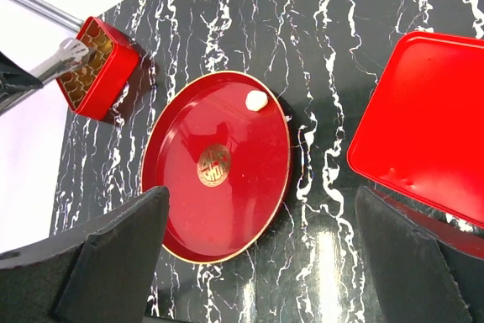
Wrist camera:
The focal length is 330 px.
Query: Which half of a non-mirrored copy of this photo contains the red lid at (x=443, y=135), right or left?
Result: Right.
Query: Suppose someone pokes the red lid so it slides left in the picture; does it go away from the centre or toward the centre of the frame?
Result: Toward the centre.
